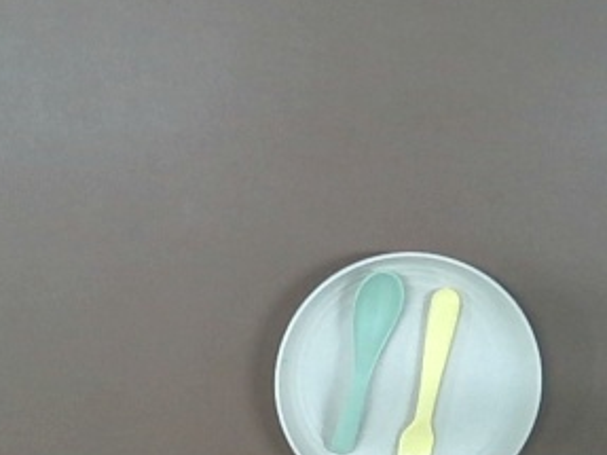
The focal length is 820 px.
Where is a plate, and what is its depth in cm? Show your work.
Pixel: (502, 384)
Edges: (273, 383), (540, 383)
Apparent size = 540 - 273 = 267 px
Actual size ≈ 20.3 cm
Depth = focal length × actual size / apparent size = 820 × 20.3 / 267 = 62.3 cm
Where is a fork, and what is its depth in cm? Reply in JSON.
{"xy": [428, 392], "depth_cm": 62.9}
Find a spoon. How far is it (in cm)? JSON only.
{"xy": [358, 360], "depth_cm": 62.8}
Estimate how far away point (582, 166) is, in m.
0.614
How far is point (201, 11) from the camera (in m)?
0.604
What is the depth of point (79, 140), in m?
0.618
